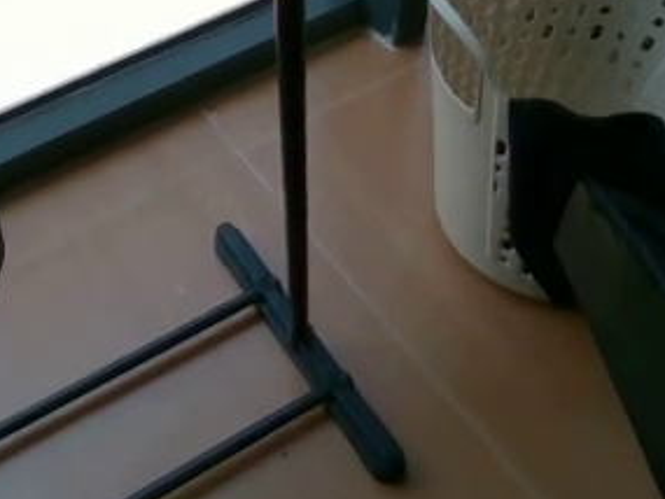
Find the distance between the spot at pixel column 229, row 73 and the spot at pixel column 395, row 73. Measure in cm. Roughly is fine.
27 cm
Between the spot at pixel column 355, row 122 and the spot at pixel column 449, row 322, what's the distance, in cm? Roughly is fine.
37 cm
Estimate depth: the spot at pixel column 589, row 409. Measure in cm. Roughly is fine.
93 cm
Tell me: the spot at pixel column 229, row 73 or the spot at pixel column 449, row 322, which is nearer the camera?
the spot at pixel column 449, row 322
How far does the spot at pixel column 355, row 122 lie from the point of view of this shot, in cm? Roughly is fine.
119 cm
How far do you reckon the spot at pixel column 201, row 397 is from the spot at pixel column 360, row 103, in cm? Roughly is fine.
55 cm
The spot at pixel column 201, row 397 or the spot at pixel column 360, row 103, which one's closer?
the spot at pixel column 201, row 397
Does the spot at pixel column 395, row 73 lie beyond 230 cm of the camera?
no
